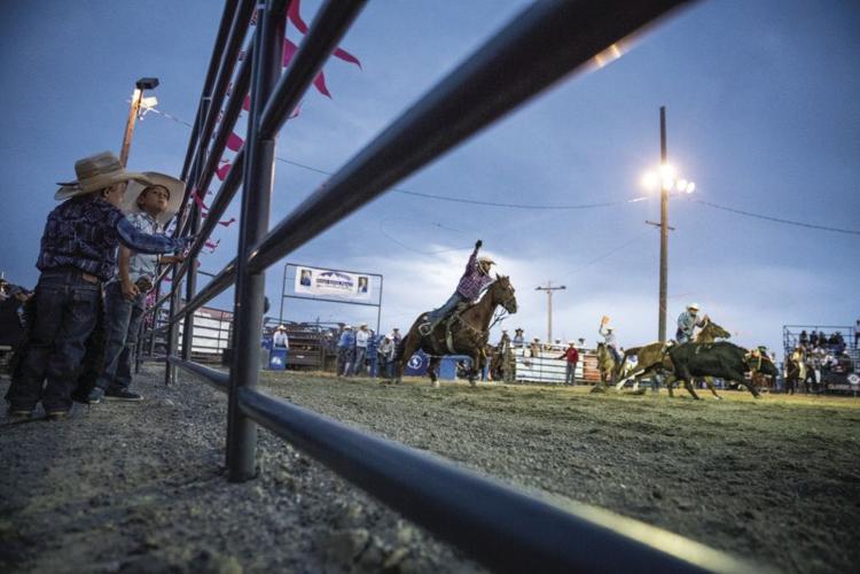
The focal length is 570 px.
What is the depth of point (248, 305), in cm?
132.7
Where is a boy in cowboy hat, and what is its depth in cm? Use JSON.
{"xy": [77, 278], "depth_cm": 227.7}
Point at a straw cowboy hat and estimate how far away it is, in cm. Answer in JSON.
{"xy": [96, 176], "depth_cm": 232.4}
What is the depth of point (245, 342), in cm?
130.5
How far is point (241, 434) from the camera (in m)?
1.26
